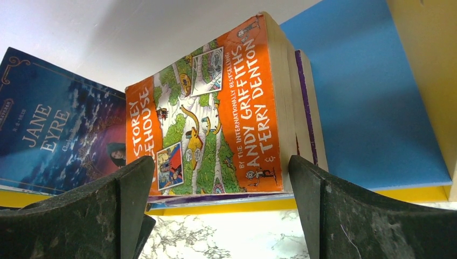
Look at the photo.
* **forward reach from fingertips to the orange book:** 55 millimetres
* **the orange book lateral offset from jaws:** 9 millimetres to the left
